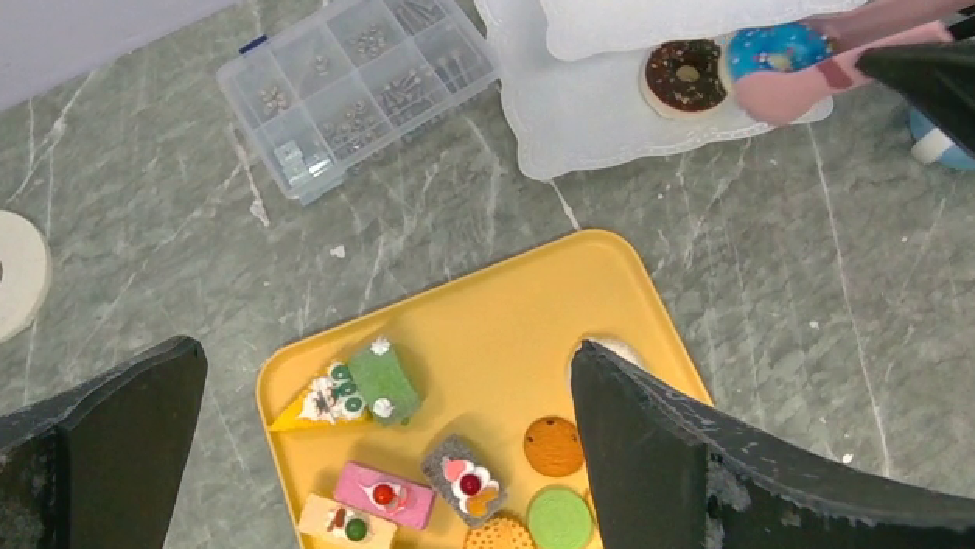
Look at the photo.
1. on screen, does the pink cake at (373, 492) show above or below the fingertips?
Below
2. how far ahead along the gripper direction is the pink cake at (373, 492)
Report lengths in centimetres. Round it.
9 cm
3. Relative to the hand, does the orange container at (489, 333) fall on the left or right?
Right
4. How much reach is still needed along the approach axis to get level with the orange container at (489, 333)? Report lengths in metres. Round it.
0.21 m
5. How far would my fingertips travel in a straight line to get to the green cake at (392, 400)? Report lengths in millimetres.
324 mm
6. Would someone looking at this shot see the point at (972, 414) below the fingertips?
Yes
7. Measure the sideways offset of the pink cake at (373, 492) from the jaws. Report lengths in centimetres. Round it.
2 cm left
